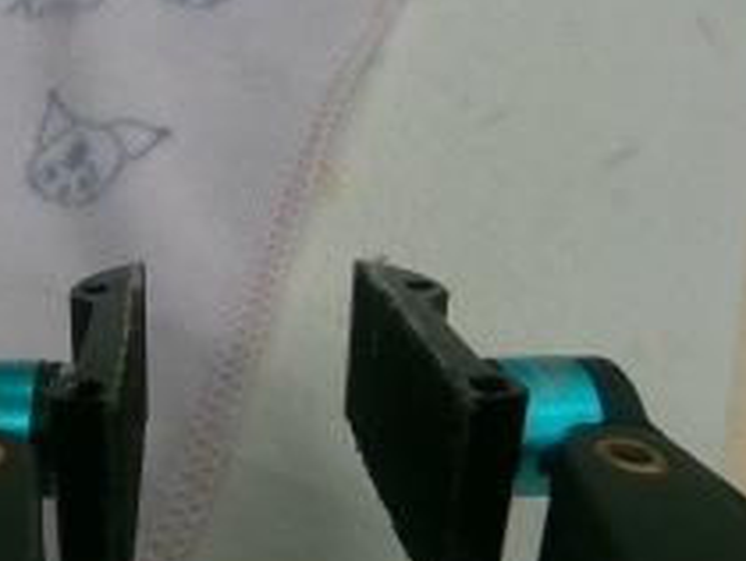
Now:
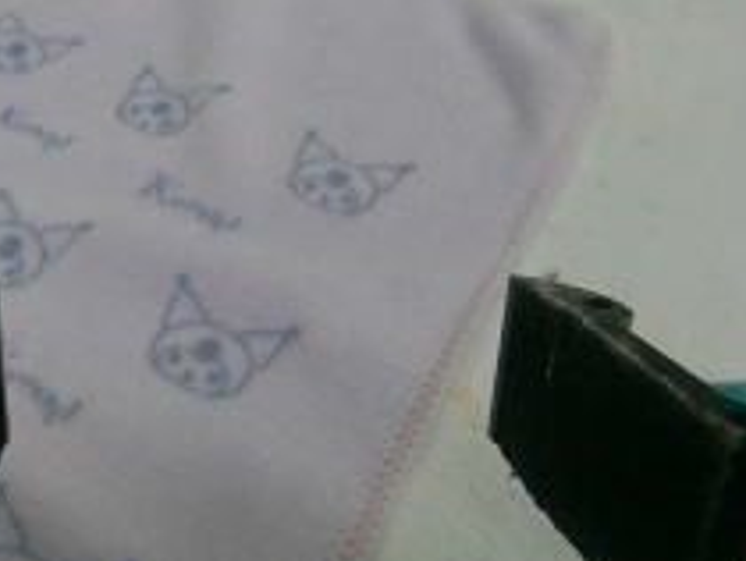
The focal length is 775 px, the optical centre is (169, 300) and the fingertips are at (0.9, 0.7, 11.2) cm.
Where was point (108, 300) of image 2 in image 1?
out of view
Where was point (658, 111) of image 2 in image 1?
out of view
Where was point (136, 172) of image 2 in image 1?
out of view
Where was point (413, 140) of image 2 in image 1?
out of view
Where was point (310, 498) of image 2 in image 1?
[187, 321]
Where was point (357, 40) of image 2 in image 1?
out of view
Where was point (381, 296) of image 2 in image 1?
[246, 84]
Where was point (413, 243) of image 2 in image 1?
[276, 27]
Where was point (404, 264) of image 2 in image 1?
[268, 50]
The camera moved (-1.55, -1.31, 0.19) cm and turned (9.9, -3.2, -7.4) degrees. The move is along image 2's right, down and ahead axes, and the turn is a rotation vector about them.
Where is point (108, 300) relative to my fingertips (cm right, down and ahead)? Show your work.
In image 1: out of view, so can't triangulate
Depth by eye ≈ 16.9 cm
Right of the camera = (x - centre x) · depth / focal length = (108 - 169) · 16.9 / 775 = -1.3 cm
Down from the camera = (y - centre y) · depth / focal length = (300 - 300) · 16.9 / 775 = 0.0 cm
From the fingertips = (right, down, depth) - fingertips = (-1.3, 0.0, 16.9) - (0.9, 0.7, 11.2) = (-2.2, -0.7, 5.7) cm
Between the fingers? no
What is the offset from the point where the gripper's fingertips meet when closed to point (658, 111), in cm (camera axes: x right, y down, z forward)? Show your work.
In image 1: out of view, so can't triangulate
Depth by eye ≈ 19.9 cm
Right of the camera ≈ 12.7 cm
Down from the camera ≈ -4.9 cm
From the fingertips = (right, down, depth) - fingertips = (12.7, -4.9, 19.9) - (0.9, 0.7, 11.2) = (11.8, -5.6, 8.7) cm
Between the fingers? no
